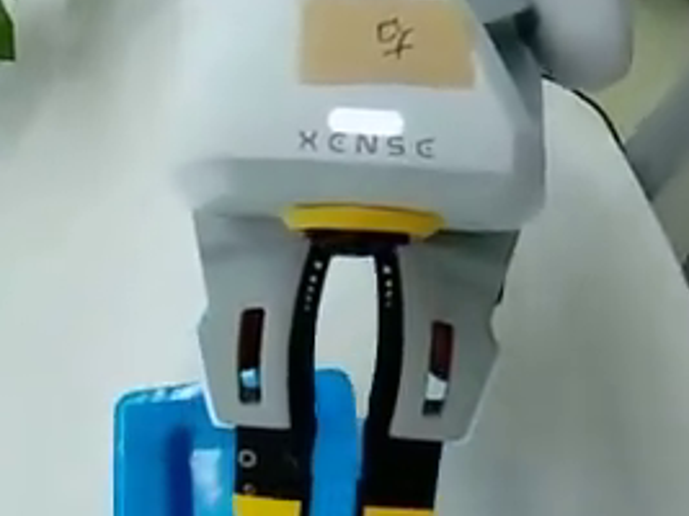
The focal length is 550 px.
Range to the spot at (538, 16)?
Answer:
Roughly 3.2 in.
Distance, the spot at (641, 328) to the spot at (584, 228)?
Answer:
Somewhere around 3.2 in.
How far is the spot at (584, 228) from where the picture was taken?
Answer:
I'd say 13.8 in.
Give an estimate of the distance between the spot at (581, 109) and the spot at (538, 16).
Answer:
Approximately 15.1 in.
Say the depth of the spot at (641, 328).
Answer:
Estimated at 12.1 in.
